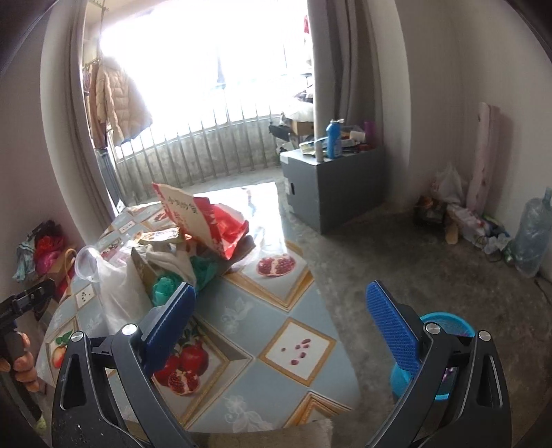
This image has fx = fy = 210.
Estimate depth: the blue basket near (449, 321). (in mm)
~404 millimetres
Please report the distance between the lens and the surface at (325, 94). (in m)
~1.15 metres
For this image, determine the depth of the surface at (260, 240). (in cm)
~38 centimetres
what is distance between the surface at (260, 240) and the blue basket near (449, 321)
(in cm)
~55 centimetres
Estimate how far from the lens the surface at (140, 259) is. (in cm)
~26 centimetres
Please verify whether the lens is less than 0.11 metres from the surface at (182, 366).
No
